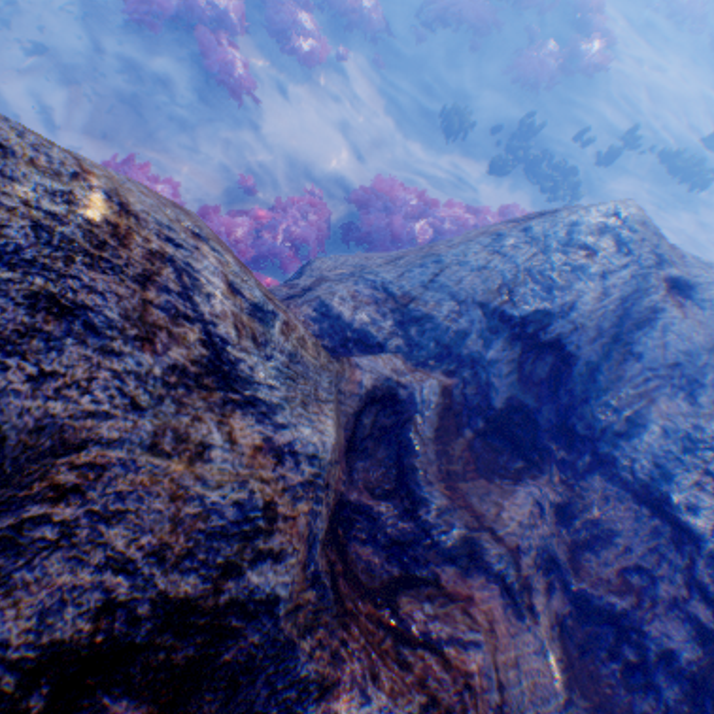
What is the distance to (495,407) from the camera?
497cm

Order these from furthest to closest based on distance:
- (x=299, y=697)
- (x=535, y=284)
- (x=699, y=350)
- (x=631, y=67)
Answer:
(x=631, y=67), (x=699, y=350), (x=535, y=284), (x=299, y=697)

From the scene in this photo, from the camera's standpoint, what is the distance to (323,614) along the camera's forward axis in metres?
2.65

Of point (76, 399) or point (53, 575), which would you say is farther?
point (76, 399)

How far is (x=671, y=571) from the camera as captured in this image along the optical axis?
467 centimetres

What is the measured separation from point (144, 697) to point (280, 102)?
11.2 meters

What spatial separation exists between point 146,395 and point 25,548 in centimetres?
57

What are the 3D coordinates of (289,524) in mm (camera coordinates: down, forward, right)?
(607, 2389, -261)

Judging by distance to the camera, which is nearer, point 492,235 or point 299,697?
point 299,697

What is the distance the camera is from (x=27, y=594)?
163cm

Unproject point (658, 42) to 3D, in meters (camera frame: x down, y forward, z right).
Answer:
(-9.98, 18.51, 9.50)

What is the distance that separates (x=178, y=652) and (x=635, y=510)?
3.97 metres

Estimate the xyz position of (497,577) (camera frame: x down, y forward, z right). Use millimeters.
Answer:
(1218, 3793, 788)

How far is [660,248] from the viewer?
6.45 metres

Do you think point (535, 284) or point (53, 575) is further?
point (535, 284)

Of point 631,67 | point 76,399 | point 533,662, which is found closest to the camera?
point 76,399

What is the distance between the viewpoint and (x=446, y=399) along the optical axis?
15.1ft

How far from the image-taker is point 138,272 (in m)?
2.20

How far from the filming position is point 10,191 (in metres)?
1.80

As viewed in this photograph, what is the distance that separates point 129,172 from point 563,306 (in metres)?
6.17

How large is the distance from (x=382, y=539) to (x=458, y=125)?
41.9 ft

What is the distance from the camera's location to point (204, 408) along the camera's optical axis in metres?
2.25

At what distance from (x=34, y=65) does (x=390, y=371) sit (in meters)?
8.94
